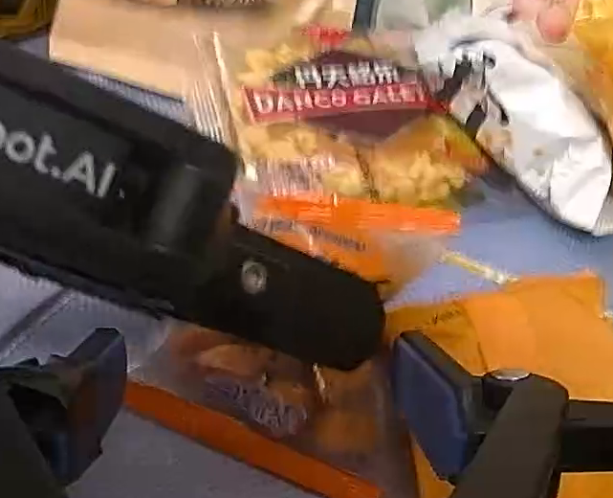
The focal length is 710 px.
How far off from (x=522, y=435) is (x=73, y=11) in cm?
27.8

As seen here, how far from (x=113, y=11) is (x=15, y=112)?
0.236 m

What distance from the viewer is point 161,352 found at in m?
0.168

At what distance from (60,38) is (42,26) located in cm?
6.0

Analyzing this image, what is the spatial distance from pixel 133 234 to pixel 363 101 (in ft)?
0.569

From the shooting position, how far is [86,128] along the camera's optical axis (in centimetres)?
7.5

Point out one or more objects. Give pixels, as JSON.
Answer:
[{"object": "orange flat wrapper", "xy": [530, 341]}]

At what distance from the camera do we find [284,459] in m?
0.151

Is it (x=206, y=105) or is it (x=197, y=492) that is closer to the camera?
(x=197, y=492)

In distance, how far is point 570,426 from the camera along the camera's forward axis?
0.089 metres

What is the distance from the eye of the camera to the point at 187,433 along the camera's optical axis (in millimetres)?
158

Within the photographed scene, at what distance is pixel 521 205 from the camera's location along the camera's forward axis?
247mm

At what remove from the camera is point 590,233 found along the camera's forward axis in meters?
0.223

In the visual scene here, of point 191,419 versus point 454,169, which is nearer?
point 191,419

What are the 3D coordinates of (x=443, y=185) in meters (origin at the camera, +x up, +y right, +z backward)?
(0.021, 0.045, -0.234)

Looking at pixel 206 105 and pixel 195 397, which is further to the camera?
pixel 206 105

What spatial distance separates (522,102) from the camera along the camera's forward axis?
22.4 cm

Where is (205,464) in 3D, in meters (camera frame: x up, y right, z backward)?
(-0.048, -0.022, -0.153)
